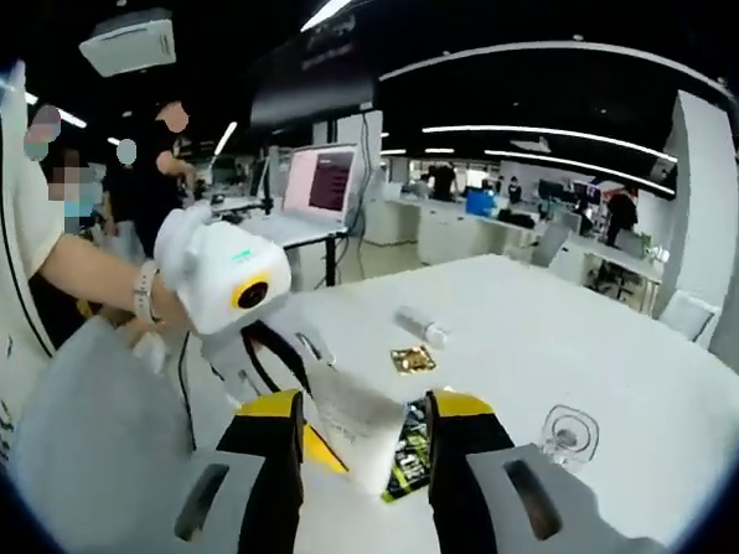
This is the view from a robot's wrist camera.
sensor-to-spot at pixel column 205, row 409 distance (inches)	10.3
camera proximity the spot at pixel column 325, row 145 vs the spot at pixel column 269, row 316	spot at pixel column 269, row 316
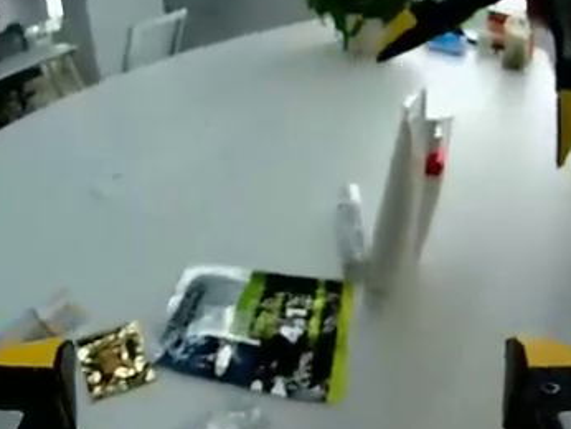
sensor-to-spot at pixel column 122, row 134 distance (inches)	23.4
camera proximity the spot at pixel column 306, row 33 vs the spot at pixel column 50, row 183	spot at pixel column 50, row 183
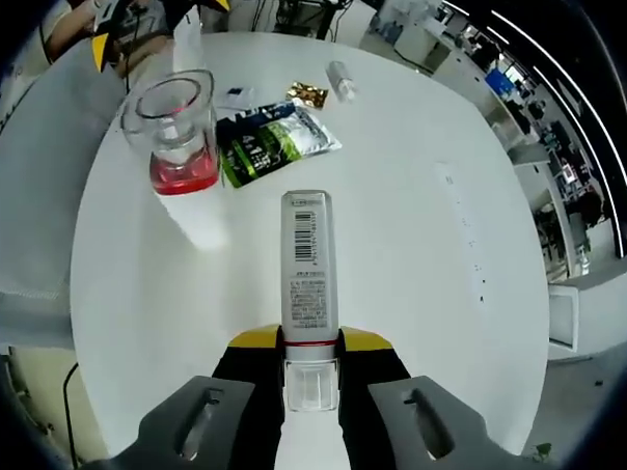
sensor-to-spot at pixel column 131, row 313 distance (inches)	6.1
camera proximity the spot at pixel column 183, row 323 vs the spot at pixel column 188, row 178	spot at pixel column 188, row 178
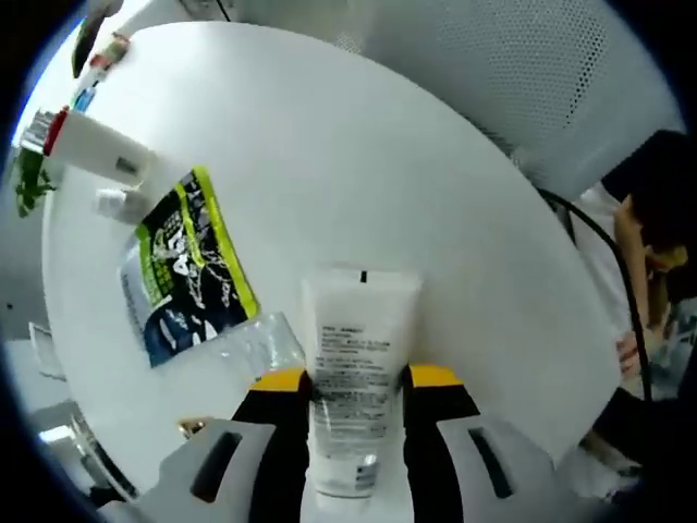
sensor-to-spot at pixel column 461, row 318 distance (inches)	4.8
